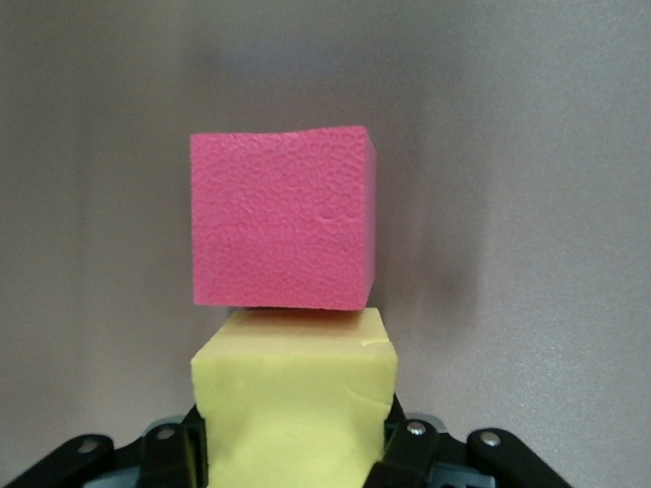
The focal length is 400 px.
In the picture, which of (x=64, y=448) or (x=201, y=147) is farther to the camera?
(x=201, y=147)

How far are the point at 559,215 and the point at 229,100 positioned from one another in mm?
160

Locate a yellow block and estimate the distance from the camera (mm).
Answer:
(293, 407), 119 mm

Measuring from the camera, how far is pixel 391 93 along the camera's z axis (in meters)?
0.17

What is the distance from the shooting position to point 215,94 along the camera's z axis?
19.9cm

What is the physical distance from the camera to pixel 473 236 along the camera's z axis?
0.17 m

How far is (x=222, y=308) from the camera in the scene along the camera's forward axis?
0.20 metres

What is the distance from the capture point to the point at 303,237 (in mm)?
127

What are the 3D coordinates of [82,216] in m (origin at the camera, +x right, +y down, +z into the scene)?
(-0.143, -0.017, 0.227)

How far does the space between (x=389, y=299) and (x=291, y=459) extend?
3.27 inches

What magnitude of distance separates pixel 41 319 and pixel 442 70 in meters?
0.27

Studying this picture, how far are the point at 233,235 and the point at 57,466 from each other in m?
0.08

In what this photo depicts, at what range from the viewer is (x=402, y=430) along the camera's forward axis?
112 mm

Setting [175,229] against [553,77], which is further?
[175,229]

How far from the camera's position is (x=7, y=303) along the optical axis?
0.814ft

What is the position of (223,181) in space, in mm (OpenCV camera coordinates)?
(-35, -21, 131)

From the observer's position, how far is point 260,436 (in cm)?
12.1

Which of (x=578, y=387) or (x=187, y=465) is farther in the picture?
(x=578, y=387)
